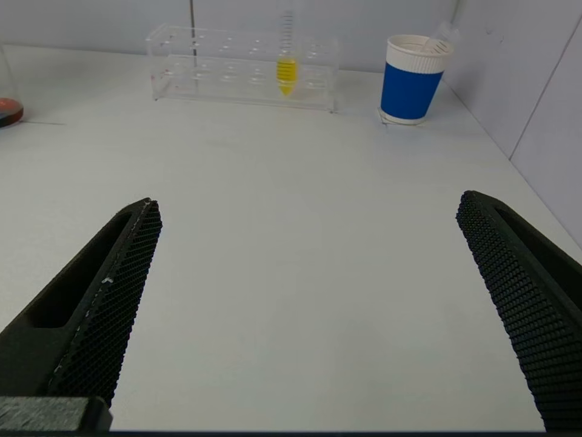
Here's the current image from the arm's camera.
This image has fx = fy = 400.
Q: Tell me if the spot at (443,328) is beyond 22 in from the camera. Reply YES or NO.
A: NO
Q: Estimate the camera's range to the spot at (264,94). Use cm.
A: 52.5 cm
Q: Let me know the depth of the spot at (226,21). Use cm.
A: 61.9 cm
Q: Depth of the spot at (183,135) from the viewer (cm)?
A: 44.0 cm
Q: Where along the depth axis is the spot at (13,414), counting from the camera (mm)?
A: 59 mm
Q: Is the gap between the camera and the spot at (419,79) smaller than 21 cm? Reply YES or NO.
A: NO
